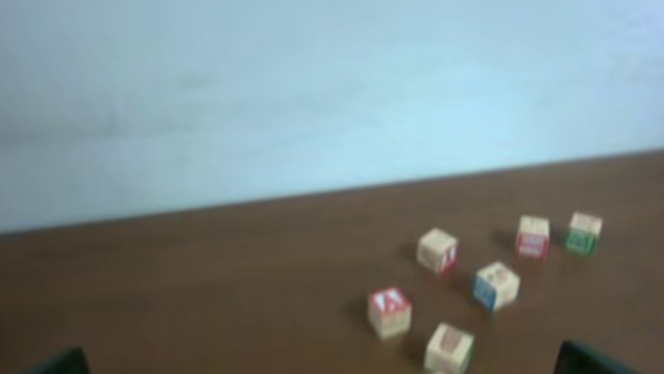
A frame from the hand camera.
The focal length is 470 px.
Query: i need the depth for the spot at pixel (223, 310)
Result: Roughly 476 millimetres.
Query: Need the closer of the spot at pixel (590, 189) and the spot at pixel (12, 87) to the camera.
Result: The spot at pixel (12, 87).
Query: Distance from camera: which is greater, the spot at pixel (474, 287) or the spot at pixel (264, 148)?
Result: The spot at pixel (264, 148).
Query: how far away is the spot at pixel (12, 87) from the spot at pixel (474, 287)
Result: Roughly 550 millimetres.
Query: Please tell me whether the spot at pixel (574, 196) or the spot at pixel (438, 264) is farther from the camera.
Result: The spot at pixel (574, 196).
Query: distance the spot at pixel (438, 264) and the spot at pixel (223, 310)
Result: Roughly 232 millimetres.
